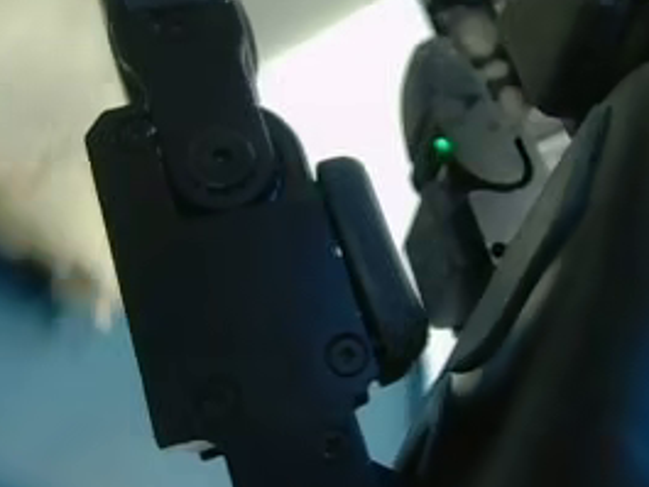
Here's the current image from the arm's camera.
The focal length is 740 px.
Question: Can you estimate how far the spot at 60,368 is from the tray at 1,414?
Answer: 2.0 centimeters

Question: The spot at 50,314 and the spot at 339,407: which of them is farther from the lens?
Answer: the spot at 50,314

Question: If I'm looking through this camera, how far away is the spot at 37,451?
Answer: 18.3 centimeters

